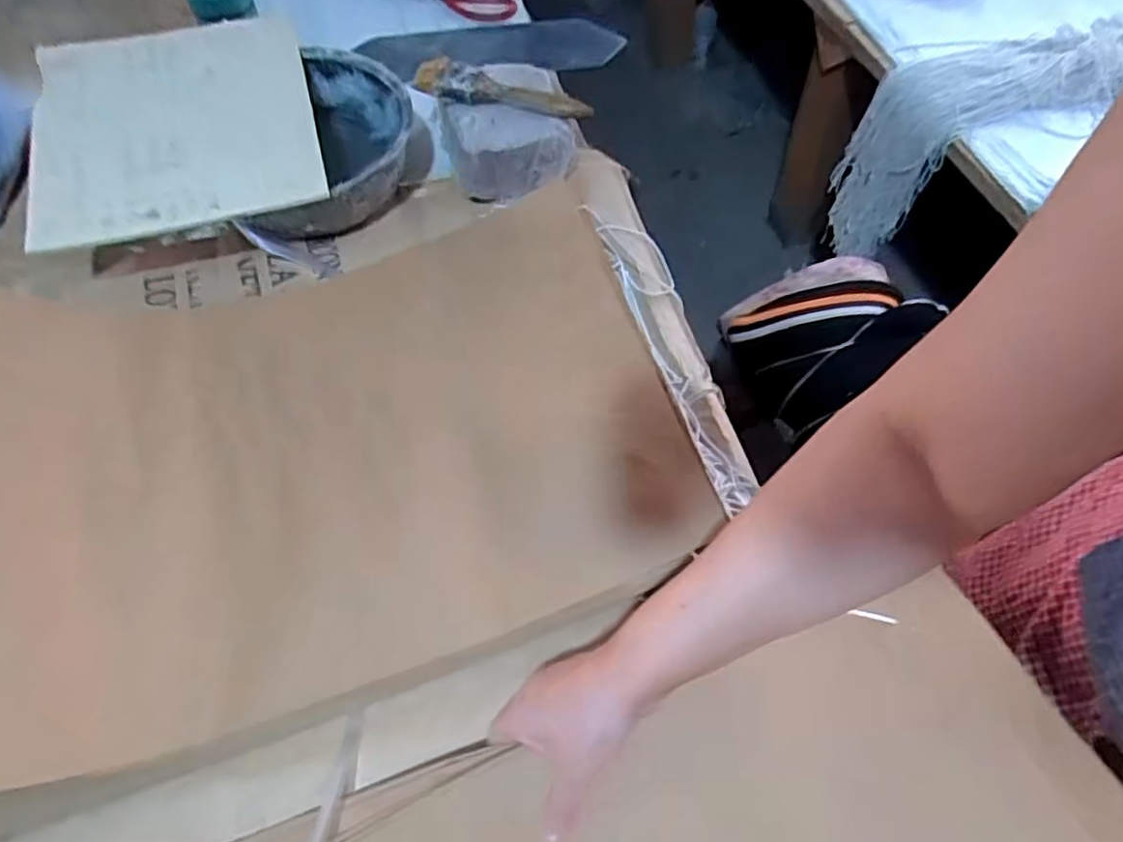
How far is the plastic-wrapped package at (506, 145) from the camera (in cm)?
70.1
